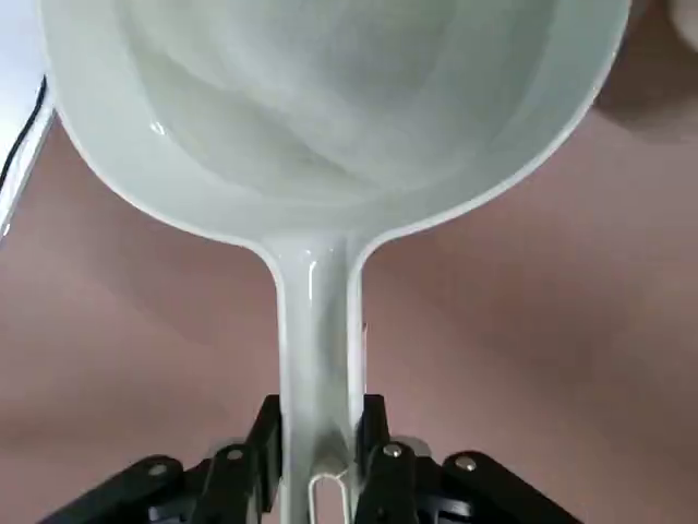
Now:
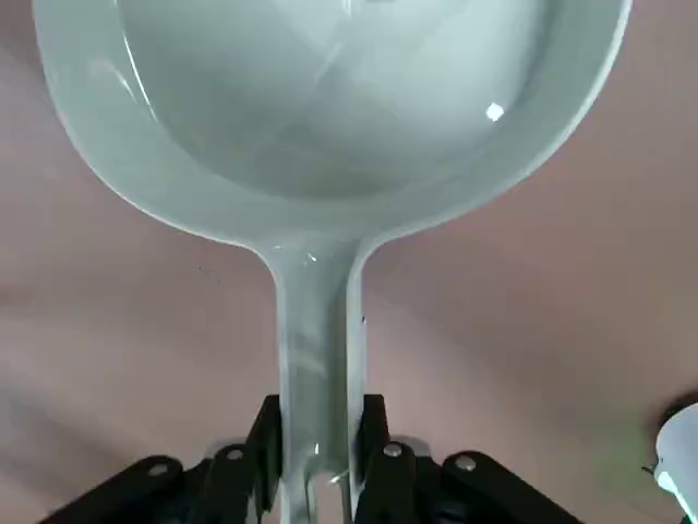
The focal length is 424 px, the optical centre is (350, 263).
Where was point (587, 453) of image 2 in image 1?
out of view
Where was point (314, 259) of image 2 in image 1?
moved
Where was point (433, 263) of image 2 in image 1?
[649, 353]
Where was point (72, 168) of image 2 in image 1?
[208, 259]
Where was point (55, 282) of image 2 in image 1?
[141, 406]
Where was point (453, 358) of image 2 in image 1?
[675, 480]
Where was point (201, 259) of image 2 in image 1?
hidden
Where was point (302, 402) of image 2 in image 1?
moved
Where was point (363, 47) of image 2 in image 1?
out of view
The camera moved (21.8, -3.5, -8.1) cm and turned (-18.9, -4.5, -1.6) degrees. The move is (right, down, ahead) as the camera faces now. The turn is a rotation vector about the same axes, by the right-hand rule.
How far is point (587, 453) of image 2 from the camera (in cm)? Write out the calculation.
Same point in image 1: out of view, so can't triangulate
Depth ≈ 53.0 cm
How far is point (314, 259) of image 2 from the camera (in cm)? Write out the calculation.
Same point in image 1: it moved, so can't triangulate
Depth ≈ 15.7 cm
